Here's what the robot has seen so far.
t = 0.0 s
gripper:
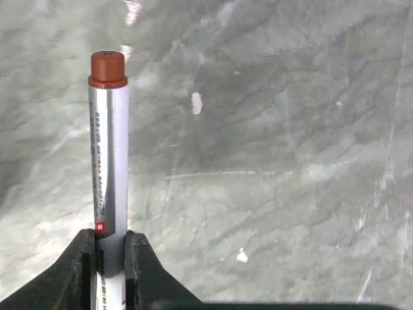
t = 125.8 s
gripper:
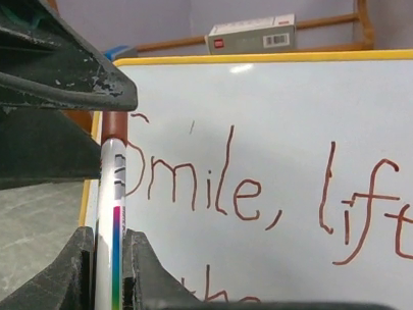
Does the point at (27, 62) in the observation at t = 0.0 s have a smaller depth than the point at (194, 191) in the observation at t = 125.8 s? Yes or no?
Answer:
Yes
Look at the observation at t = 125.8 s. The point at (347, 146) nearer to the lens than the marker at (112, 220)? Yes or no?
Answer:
No
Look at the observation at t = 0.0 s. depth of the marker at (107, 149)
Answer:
12.6 centimetres
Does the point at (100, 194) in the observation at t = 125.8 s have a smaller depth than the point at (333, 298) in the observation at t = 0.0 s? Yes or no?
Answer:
Yes
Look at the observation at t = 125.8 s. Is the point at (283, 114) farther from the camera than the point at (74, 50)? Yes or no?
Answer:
Yes
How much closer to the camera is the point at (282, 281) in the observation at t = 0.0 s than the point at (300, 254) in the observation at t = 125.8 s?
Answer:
12.0 centimetres
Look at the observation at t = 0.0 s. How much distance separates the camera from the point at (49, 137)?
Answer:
17.1 centimetres
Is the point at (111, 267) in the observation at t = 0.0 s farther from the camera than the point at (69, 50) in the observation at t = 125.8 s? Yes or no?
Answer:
No
